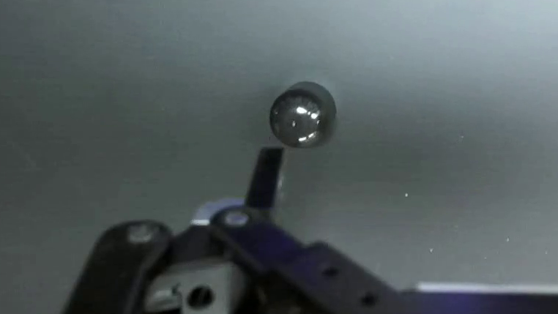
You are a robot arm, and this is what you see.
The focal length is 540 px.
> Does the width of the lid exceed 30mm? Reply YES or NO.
YES.
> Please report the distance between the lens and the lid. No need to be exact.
Around 448mm.
